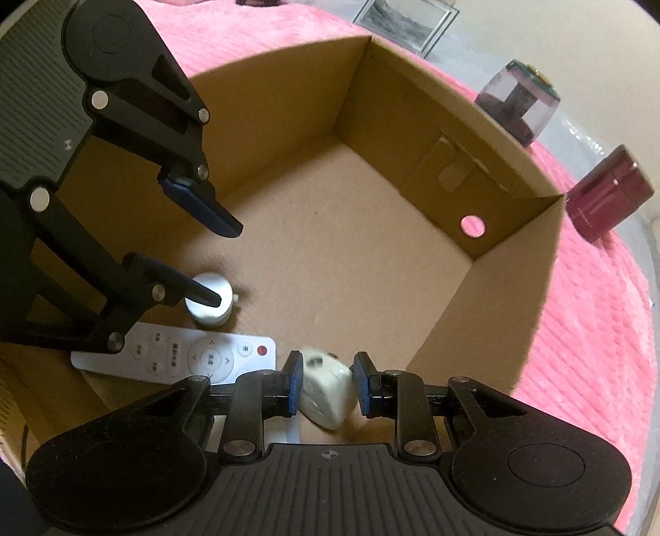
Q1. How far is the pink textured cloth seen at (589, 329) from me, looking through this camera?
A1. I'd say 318 mm.

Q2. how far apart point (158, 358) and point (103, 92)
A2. Around 158 mm, point to point.

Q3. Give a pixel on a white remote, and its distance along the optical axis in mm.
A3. (177, 356), 178 mm

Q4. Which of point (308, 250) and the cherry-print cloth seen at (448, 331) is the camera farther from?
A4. I don't see the cherry-print cloth anywhere in the frame.

